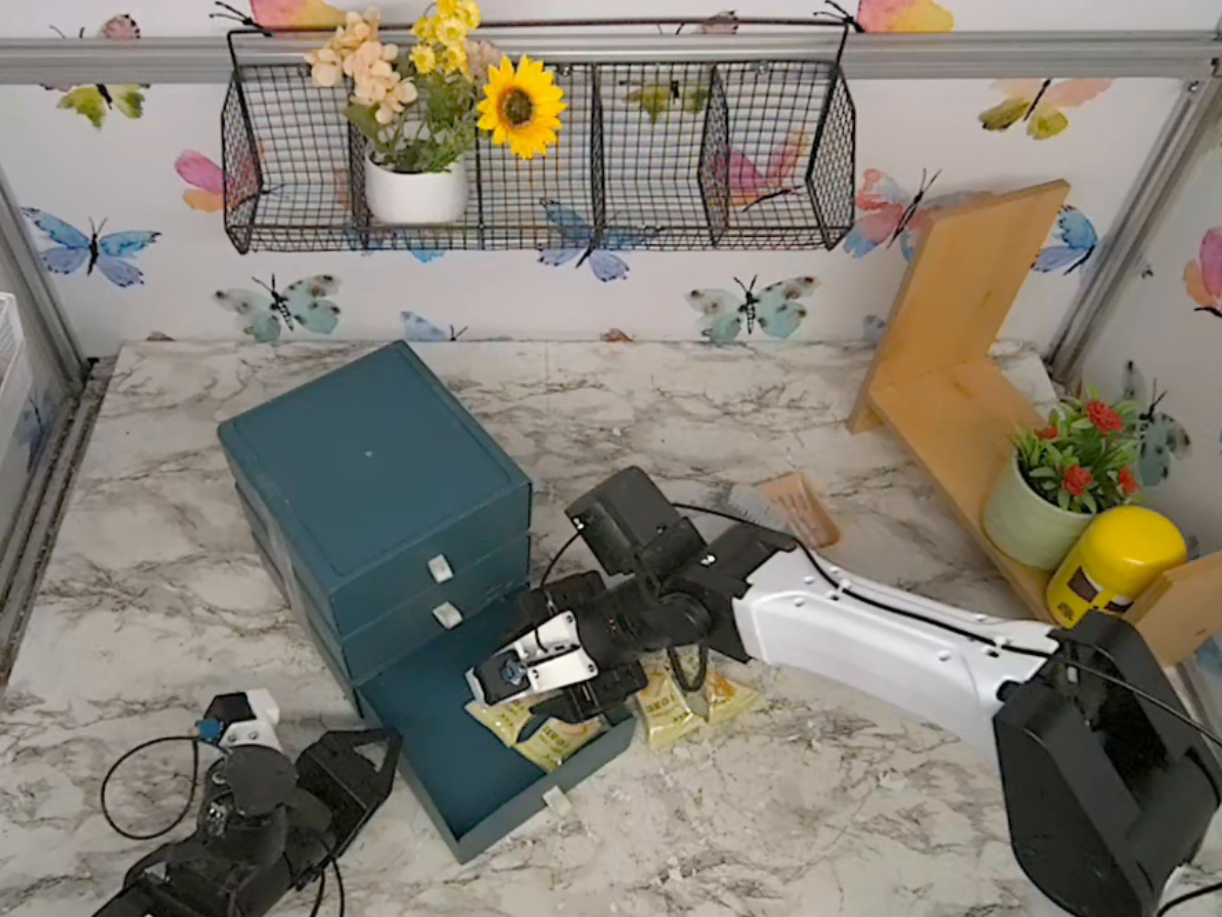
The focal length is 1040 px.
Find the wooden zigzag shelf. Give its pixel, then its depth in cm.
(944, 411), 109.6 cm
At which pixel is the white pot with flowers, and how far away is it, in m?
(429, 126), 0.927 m
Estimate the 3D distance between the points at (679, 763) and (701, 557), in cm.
32.0
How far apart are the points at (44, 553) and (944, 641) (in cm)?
90.7
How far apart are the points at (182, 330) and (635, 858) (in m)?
0.801
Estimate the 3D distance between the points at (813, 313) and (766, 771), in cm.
56.1
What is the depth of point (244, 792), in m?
0.644
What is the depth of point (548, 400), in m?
1.194
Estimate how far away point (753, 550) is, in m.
0.662
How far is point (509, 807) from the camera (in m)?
0.826
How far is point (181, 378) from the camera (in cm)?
121.6
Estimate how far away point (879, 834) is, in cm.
88.2
